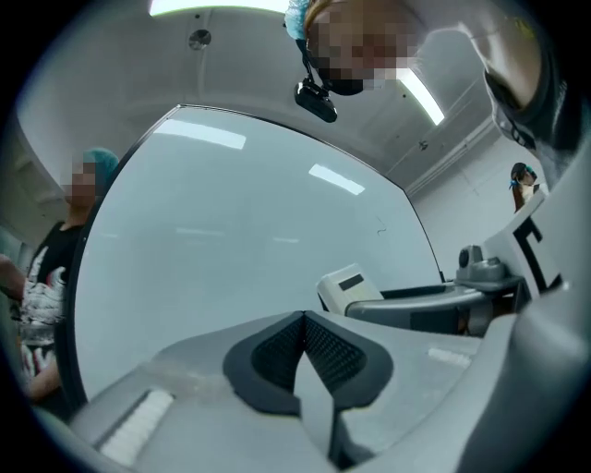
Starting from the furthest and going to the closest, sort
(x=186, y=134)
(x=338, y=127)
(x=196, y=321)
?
(x=338, y=127), (x=186, y=134), (x=196, y=321)

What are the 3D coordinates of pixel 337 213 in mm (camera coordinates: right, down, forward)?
(87, -55, 294)

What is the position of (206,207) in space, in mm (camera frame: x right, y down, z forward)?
(-129, -45, 175)

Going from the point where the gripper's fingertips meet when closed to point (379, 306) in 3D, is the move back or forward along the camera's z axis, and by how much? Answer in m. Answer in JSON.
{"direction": "back", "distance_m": 0.028}

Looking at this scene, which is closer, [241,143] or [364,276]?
[364,276]

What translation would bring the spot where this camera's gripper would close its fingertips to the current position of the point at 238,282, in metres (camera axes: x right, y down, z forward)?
(-0.081, 0.000, 0.051)

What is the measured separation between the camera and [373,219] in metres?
0.358

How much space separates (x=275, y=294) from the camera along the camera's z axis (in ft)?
0.574

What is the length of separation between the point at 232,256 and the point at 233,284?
0.116 feet

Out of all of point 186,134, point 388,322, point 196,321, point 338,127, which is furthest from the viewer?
point 338,127

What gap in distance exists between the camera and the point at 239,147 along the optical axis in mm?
243

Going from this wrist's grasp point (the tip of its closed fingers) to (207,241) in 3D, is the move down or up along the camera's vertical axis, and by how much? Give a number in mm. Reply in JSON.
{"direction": "up", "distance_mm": 50}

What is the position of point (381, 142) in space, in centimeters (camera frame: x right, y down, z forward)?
(111.6, -128.1, 146.2)

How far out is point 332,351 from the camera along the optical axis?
0.221ft

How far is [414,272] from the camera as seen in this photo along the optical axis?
367 millimetres

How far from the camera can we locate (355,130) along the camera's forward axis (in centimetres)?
139.7

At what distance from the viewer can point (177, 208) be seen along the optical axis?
155 mm

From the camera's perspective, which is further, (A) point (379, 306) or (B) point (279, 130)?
(B) point (279, 130)

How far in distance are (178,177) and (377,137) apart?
6.990 feet

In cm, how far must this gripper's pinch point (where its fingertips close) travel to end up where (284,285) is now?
8.0

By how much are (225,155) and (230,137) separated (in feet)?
0.229

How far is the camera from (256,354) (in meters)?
0.052

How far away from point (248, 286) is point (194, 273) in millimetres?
69

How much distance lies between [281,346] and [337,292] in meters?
0.064

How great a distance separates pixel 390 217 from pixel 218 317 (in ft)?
1.693

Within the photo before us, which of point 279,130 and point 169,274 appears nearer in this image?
point 169,274

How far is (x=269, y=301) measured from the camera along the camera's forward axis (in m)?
0.168
